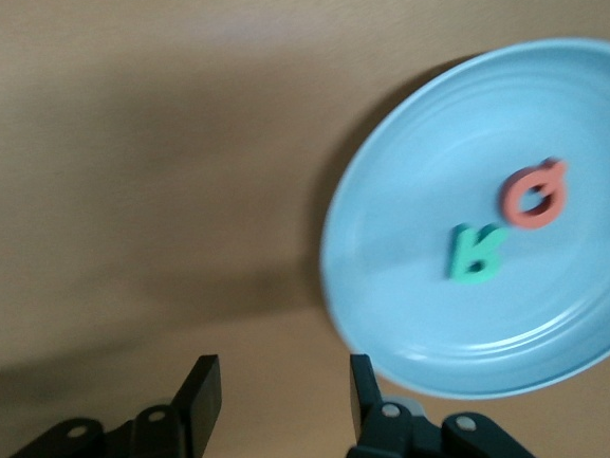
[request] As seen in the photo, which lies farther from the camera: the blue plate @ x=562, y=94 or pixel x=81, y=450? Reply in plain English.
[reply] It's the blue plate @ x=562, y=94.
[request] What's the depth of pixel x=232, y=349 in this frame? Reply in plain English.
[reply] Around 25.0 cm.
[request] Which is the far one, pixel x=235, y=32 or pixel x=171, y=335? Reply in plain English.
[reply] Pixel x=171, y=335 is deeper.
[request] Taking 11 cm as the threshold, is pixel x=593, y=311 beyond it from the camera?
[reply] yes
